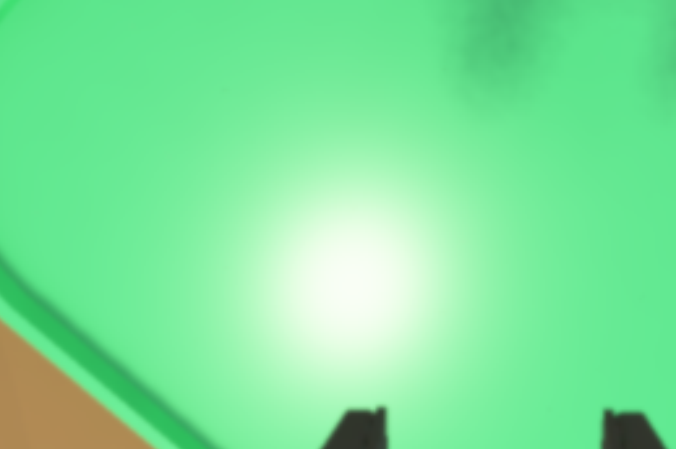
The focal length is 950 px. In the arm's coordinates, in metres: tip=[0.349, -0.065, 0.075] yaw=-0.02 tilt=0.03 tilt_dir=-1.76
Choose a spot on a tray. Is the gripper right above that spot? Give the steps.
Tray: at (515, 199)
Where the gripper would land: (498, 241)
Offset right in the picture: about 0.004 m
Offset up in the picture: about 0.010 m
Picture right, in the arm's axes = (cos(yaw), sin(yaw)) = (cos(-0.02), sin(-0.02)) = (1.000, -0.020)
Picture up, in the arm's axes = (-sin(yaw), cos(yaw)) = (0.020, 1.000)
Move = offset right * picture right + offset up * picture up = 0.004 * (1.000, -0.020) + 0.010 * (0.020, 1.000) = (0.004, 0.010) m
Goal = tip + move = (0.349, -0.065) + (0.004, 0.010) = (0.353, -0.055) m
Distance to move = sqrt(0.004^2 + 0.010^2) = 0.011 m
Lined up (within 0.02 m)? 0.011 < 0.02, so yes
